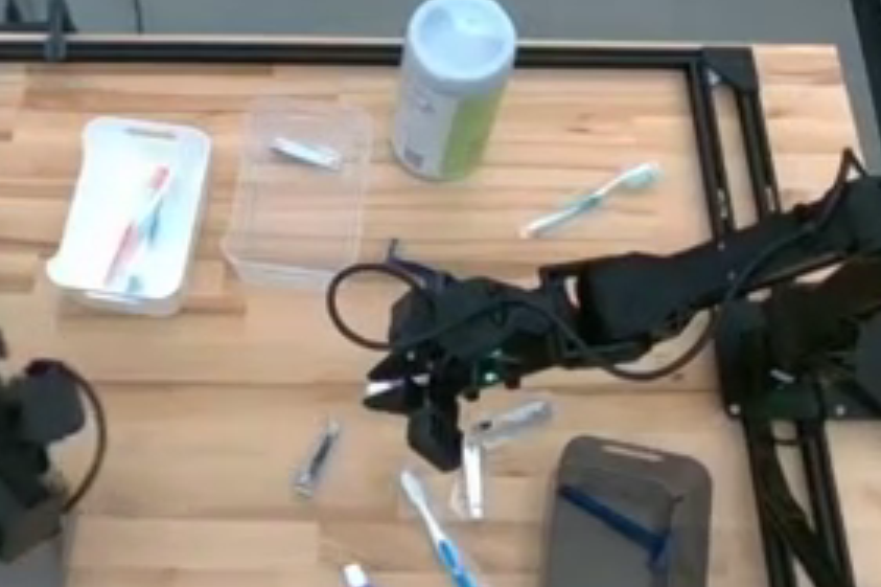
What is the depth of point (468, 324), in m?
0.75
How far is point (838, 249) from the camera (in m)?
0.67
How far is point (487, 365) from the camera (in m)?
0.83
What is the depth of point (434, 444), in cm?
80.4
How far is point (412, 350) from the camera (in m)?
0.80
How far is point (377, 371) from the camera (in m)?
0.93
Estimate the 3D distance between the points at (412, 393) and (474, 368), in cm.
6.1
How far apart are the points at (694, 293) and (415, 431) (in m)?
0.24
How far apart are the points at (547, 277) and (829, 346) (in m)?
0.30
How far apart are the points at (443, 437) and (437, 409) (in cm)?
2.3
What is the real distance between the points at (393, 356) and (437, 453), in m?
0.13
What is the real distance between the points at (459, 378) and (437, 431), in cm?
5.6
